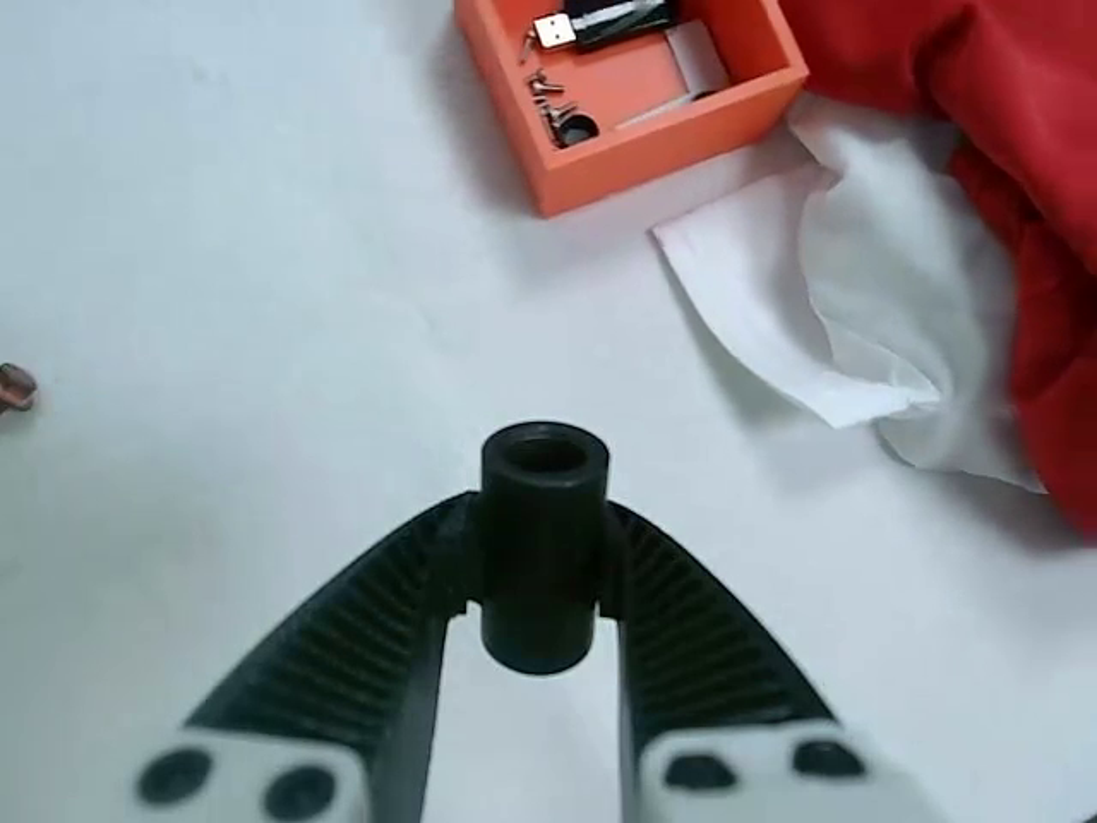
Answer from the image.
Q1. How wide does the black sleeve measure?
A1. 2.1 centimeters

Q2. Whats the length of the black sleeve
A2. 4.6 centimeters

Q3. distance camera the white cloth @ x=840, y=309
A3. 28.4 centimeters

